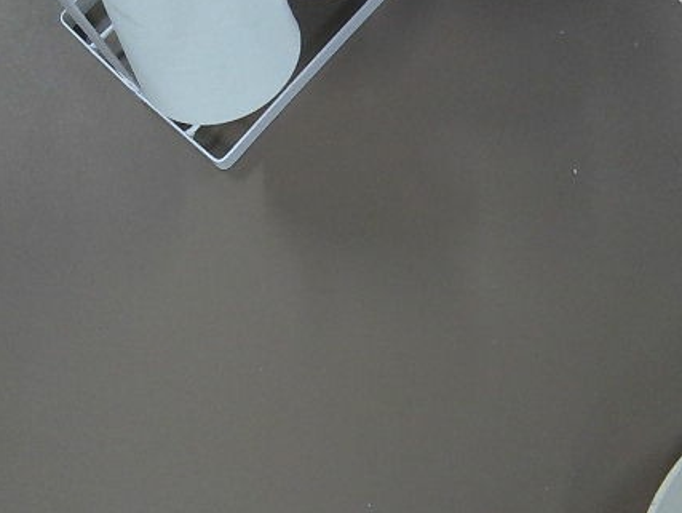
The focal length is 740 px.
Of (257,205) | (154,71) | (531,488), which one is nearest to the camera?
(154,71)

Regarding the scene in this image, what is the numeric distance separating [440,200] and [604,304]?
0.099 m

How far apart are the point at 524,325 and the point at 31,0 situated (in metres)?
0.338

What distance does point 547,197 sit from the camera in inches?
15.61

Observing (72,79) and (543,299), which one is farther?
(72,79)

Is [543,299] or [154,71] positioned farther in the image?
[543,299]

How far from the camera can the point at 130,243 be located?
405 mm

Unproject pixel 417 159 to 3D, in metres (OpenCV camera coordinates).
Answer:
(0.041, -0.052, 0.404)

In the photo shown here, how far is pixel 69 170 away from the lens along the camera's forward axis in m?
0.414

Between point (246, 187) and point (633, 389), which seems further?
point (246, 187)

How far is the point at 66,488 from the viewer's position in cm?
38.4

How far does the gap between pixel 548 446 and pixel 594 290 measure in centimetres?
8.3

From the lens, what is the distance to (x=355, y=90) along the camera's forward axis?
0.413m

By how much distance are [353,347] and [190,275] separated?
0.316 feet

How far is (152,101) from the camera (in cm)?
32.7

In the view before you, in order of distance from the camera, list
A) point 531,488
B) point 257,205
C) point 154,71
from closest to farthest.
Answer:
1. point 154,71
2. point 531,488
3. point 257,205

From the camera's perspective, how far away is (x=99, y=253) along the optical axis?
40.5 centimetres

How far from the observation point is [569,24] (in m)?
0.413

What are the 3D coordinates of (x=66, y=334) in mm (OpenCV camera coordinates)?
(-150, 43, 398)

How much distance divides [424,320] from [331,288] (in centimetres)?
5.1

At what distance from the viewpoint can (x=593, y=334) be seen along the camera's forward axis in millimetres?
383

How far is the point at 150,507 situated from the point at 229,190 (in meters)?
0.173

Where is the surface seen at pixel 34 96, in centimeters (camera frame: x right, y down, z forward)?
(-17.7, -9.2, 42.3)
